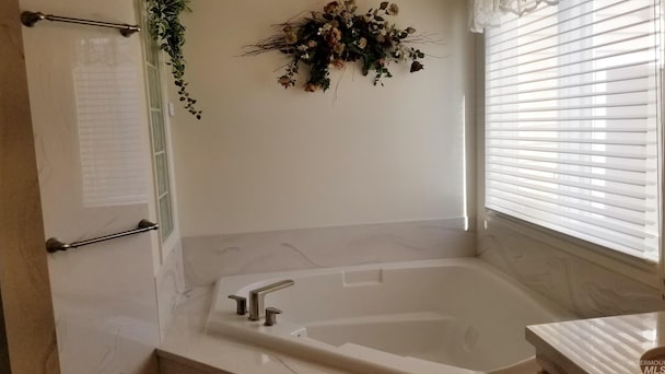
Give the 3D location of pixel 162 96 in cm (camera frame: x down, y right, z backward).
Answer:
(-42, -79, -236)

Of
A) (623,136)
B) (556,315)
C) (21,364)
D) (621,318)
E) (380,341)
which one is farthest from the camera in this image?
(380,341)

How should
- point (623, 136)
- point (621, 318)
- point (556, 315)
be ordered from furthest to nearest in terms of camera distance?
point (556, 315), point (623, 136), point (621, 318)

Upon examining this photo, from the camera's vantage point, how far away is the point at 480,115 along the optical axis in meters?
2.66

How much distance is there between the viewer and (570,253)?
6.42 feet

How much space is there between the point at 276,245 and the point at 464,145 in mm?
1138

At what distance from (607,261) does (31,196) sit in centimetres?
184

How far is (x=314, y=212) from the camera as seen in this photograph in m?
2.65

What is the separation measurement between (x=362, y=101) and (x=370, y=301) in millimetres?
1037

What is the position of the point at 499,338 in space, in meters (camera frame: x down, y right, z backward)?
(0.68, 0.75, -2.25)

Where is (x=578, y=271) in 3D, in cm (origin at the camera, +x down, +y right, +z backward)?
(32, 94, -192)

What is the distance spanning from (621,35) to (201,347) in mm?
1800

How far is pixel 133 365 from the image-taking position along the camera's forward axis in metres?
1.73

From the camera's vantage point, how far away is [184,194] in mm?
2535

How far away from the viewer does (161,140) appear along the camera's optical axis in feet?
7.56

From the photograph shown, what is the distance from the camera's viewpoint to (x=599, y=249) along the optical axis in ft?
5.90

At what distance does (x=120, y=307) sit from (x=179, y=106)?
3.68 ft

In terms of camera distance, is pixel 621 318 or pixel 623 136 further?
pixel 623 136

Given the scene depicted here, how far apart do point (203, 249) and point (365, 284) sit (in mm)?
851

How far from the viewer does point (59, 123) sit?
1.45 m

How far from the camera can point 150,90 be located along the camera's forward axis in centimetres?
212

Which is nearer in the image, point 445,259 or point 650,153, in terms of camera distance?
point 650,153

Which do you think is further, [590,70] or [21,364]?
[590,70]
